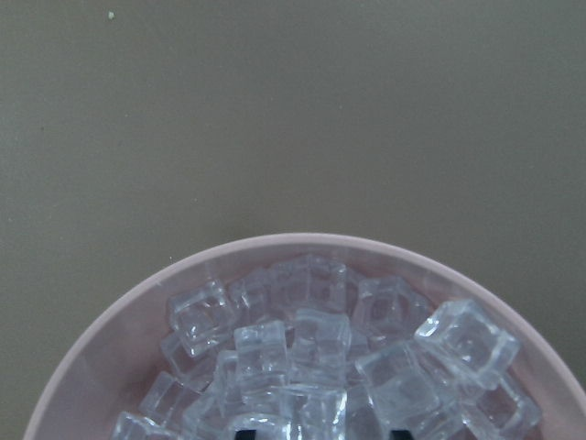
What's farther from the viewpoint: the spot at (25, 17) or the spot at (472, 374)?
the spot at (25, 17)
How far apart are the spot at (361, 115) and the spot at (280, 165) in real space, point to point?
5.3 centimetres
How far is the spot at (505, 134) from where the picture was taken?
23.2 centimetres
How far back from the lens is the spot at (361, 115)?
23.8 centimetres
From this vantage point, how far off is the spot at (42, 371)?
24.4 centimetres
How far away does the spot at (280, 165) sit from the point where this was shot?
24.0 centimetres
